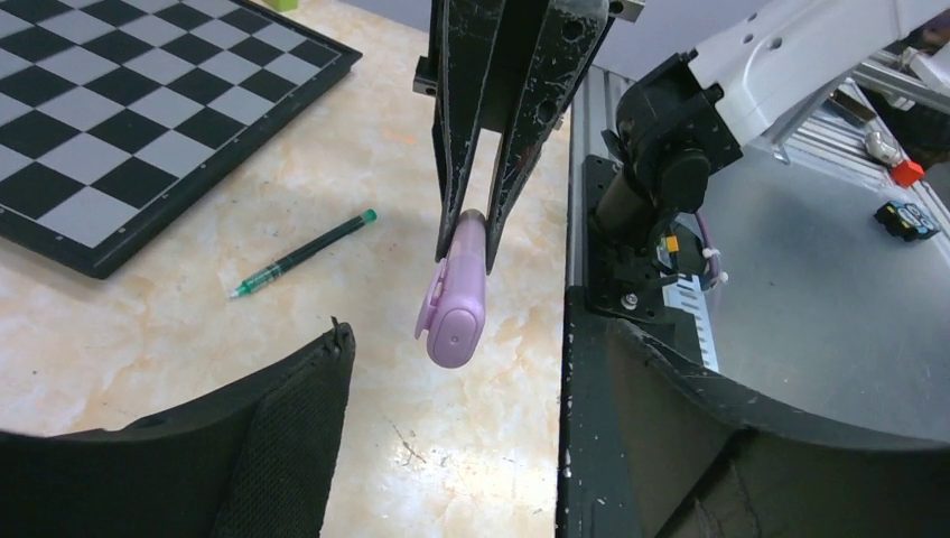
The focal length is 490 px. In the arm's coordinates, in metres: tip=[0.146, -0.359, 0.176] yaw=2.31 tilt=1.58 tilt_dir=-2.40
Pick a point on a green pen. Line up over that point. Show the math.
Green pen: at (301, 254)
Going straight down, the gripper lands at: (482, 332)
Offset right in the picture ~ -0.089 m
Offset up in the picture ~ 0.141 m
Picture right, in the arm's axes = (cos(yaw), sin(yaw)) = (cos(2.31), sin(2.31)) = (-0.674, 0.739)
Picture up, in the arm's axes = (-sin(yaw), cos(yaw)) = (-0.739, -0.674)
Move = offset right * picture right + offset up * picture up = -0.089 * (-0.674, 0.739) + 0.141 * (-0.739, -0.674) = (-0.044, -0.161) m
Goal = tip + move = (0.146, -0.359) + (-0.044, -0.161) = (0.102, -0.520) m
Distance to move = sqrt((-0.044)**2 + (-0.161)**2) = 0.167 m
Lined up to begin with (within 0.02 m)? 0.167 >= 0.02, so no
